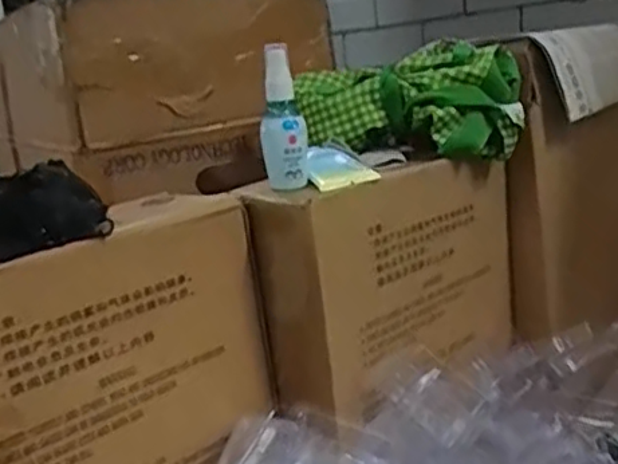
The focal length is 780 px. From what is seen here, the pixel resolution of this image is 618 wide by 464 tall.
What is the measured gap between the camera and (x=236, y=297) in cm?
64.8

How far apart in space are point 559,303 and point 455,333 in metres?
0.128

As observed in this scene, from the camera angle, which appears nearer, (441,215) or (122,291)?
(122,291)

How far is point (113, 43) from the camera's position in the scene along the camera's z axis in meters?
0.804

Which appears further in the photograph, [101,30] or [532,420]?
[101,30]

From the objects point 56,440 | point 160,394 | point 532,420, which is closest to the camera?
point 56,440

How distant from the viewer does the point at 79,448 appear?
0.563 meters

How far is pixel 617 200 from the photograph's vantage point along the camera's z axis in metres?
0.883

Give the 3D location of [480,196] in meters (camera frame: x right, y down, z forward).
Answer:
(0.171, -0.035, 0.768)

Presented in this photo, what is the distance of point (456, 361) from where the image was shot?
29.26 inches

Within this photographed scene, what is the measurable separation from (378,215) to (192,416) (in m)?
0.226

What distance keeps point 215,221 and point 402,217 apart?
0.553ft

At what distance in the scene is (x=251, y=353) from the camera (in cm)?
65.8

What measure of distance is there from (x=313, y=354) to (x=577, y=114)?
1.182ft

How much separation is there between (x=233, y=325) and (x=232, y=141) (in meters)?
0.282

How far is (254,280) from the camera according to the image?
658 mm

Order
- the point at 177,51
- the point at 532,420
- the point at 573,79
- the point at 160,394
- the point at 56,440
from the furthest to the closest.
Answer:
the point at 177,51
the point at 573,79
the point at 532,420
the point at 160,394
the point at 56,440

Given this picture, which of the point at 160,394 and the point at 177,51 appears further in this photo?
the point at 177,51

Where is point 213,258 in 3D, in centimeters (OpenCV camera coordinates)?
(-7.7, 2.1, 63.1)

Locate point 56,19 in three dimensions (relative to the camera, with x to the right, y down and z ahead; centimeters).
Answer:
(-24.7, -20.8, 76.5)

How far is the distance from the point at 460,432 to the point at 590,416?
0.118 m

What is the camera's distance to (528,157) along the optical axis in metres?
0.776

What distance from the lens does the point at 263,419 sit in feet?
2.152
